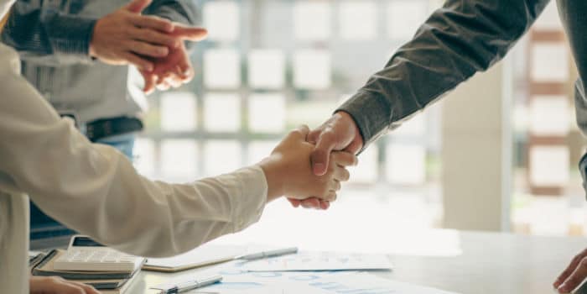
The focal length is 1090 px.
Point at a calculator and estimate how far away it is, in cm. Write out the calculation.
Position in the image: (95, 257)
Endpoints: (60, 255), (142, 262)
Size in the image = √((142 - 60)² + (262 - 255)²) = 82 px
Physical size ≈ 14.0 cm
Distance from the camera = focal length · physical size / size in the image = 1090 · 14.0 / 82 = 186.1 cm
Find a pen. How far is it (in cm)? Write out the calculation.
Position in the image: (268, 254)
Endpoints: (236, 258), (297, 249)
Size in the image = √((297 - 236)² + (258 - 249)²) = 62 px
Physical size ≈ 11.9 cm
Distance from the camera = focal length · physical size / size in the image = 1090 · 11.9 / 62 = 209.2 cm
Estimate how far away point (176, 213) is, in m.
1.637
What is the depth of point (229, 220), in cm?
171.2
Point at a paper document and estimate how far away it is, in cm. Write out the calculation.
Position in the image: (319, 262)
Endpoints: (242, 265), (390, 262)
Size in the image = √((390 - 242)² + (265 - 262)²) = 148 px
Physical size ≈ 27.2 cm
Distance from the camera = focal length · physical size / size in the image = 1090 · 27.2 / 148 = 200.3 cm
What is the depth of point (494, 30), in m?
2.250
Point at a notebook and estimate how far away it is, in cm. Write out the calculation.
Position in the image: (195, 258)
Endpoints: (142, 268), (246, 249)
Size in the image = √((246 - 142)² + (268 - 249)²) = 106 px
Physical size ≈ 19.6 cm
Distance from the camera = focal length · physical size / size in the image = 1090 · 19.6 / 106 = 201.5 cm
